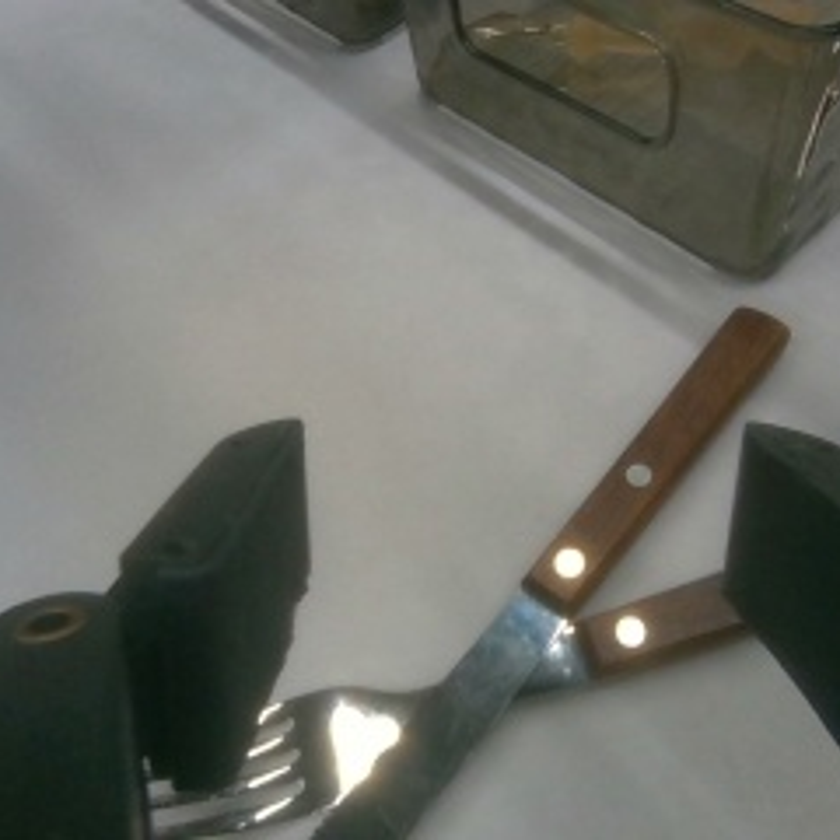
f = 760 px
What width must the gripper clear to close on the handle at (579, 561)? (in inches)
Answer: roughly 0.5 inches
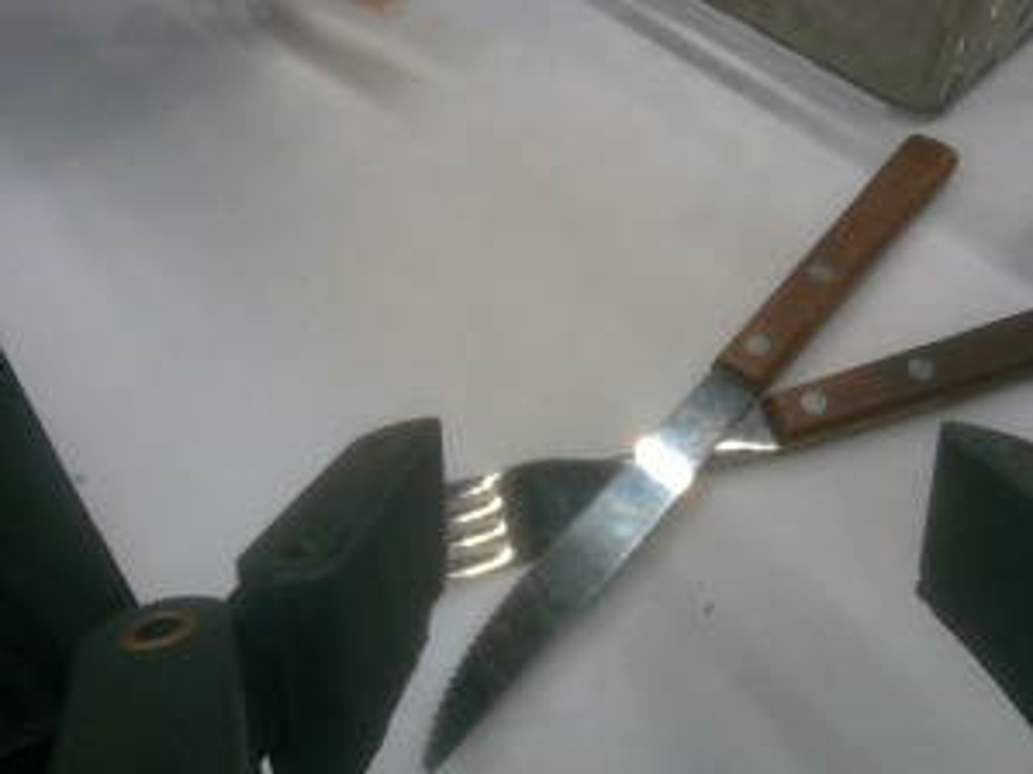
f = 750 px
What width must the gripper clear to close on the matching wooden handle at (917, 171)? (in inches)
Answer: roughly 0.6 inches
